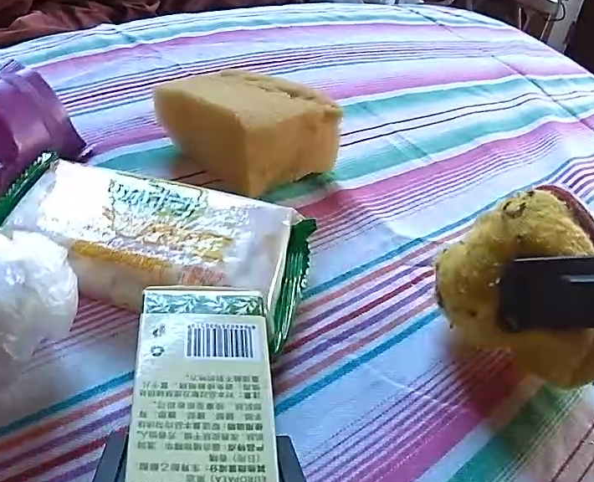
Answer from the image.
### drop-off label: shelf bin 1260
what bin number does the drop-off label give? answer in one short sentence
the label says bin 1260.

### Let me know the depth of the snack packet at 160,240. (in centimeters)
15.4

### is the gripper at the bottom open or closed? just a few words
closed around a small box

### What's the camera depth reading for the yellow sponge at 252,131? (in centimeters)
18.8

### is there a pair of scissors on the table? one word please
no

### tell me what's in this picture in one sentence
a gripper holds a small printed box over a striped tablecloth with a wrapped packet, a yellow block, something purple and some crumpled white plastic, while a lumpy yellow item sits by a dark gripper part on the right.

